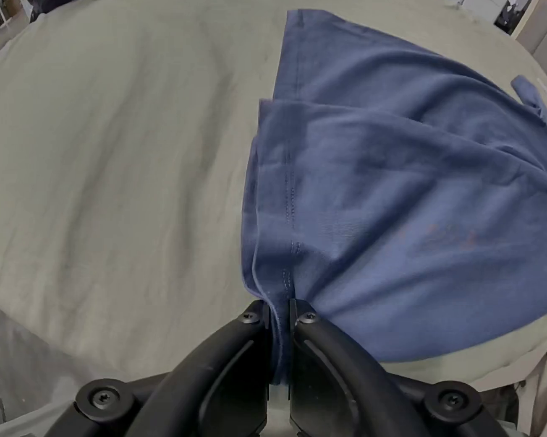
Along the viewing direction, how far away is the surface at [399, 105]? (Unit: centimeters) The surface at [399, 105] appears at a camera distance of 16.7 centimeters.
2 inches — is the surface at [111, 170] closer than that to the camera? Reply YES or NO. NO
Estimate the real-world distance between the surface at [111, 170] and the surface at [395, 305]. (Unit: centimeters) Measured in 3D, the distance from the surface at [111, 170] to the surface at [395, 305] is 20.3 centimeters.
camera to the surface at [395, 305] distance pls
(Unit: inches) The depth of the surface at [395, 305] is 5.1 inches.
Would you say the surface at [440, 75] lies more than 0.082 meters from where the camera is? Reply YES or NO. YES
